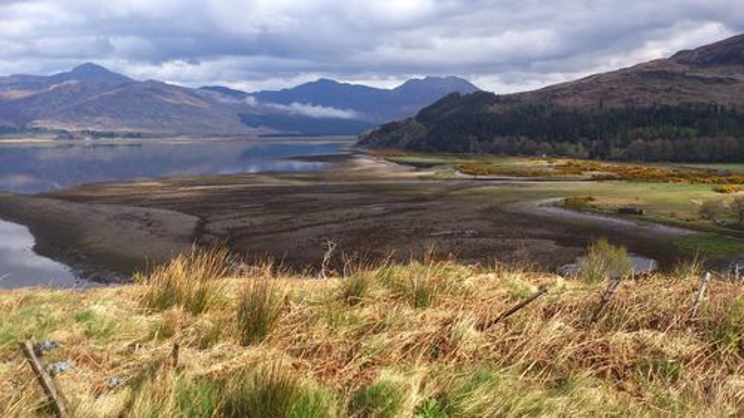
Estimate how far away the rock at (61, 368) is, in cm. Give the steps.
Edge pixels: (49, 370), (72, 363)
True size ≈ 18.8 cm
Apparent size = √((72 - 49)² + (370 - 363)²) = 24 px
Focal length ≈ 690 px
Depth = focal length × true size / apparent size = 690 × 18.8 / 24 = 540.5 cm
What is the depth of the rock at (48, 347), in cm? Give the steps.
Edge pixels: (35, 352), (56, 341)
True size ≈ 22.1 cm
Apparent size = √((56 - 35)² + (352 - 341)²) = 24 px
Depth = focal length × true size / apparent size = 690 × 22.1 / 24 = 635.4 cm
